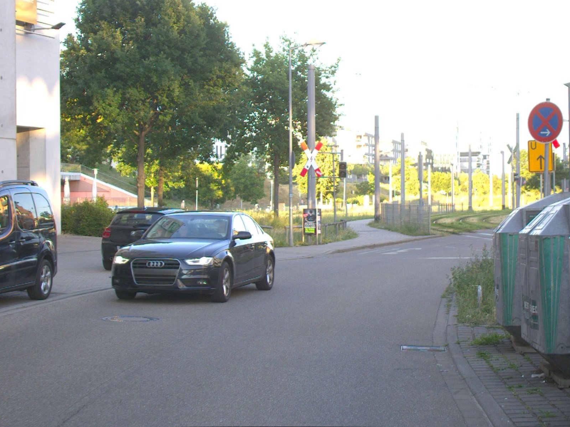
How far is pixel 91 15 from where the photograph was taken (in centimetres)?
5034

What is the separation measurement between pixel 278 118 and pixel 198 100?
44.5 ft

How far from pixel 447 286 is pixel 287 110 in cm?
4156

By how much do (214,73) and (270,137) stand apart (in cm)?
1225

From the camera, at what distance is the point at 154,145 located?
2032 inches

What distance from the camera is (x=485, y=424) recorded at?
8.51m

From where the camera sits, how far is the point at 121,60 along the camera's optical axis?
159 ft

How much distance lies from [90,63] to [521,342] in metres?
36.2

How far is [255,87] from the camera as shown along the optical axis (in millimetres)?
51941

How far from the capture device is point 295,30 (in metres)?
65.7

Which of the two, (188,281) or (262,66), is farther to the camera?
(262,66)

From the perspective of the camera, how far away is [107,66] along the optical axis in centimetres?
4844

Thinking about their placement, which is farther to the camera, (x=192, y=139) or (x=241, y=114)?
(x=241, y=114)

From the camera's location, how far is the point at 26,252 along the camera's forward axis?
17.4 metres

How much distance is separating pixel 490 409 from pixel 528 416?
24.2 inches

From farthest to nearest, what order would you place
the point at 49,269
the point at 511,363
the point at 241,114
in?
the point at 241,114, the point at 49,269, the point at 511,363

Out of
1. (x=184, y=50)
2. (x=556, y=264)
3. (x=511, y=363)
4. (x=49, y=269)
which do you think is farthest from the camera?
(x=184, y=50)

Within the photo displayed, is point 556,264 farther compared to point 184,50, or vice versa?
point 184,50

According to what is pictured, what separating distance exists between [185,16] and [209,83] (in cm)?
284

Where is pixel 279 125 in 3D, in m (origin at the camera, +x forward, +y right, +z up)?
(62.48, -0.28, 4.47)

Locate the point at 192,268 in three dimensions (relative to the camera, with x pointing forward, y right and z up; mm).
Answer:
(18652, -1415, -838)

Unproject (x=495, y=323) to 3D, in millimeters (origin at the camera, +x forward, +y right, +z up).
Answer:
(15647, 2692, -1396)

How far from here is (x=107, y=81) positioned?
47.4 m
